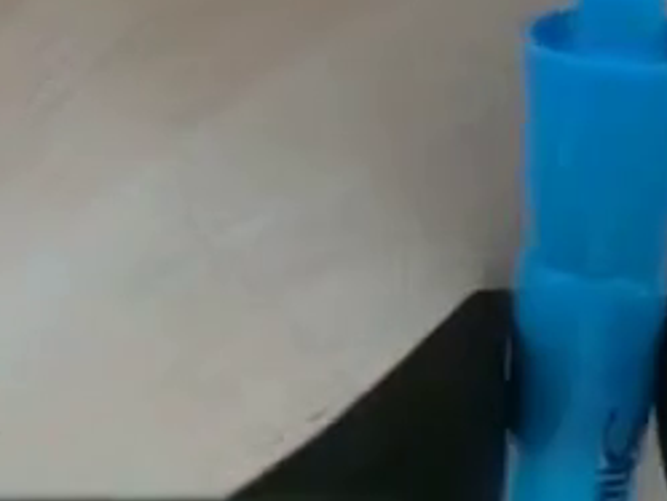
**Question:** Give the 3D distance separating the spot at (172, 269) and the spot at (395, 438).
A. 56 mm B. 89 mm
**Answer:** A. 56 mm

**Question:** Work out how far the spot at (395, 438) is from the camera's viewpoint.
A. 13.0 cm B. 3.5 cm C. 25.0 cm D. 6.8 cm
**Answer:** D. 6.8 cm

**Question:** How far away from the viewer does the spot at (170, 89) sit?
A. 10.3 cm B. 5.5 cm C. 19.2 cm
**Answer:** A. 10.3 cm

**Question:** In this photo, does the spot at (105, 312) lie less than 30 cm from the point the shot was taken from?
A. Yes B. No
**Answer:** A. Yes

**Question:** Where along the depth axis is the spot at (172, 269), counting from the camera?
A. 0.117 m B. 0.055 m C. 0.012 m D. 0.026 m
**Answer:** A. 0.117 m

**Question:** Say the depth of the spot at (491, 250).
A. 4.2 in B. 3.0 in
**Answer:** A. 4.2 in

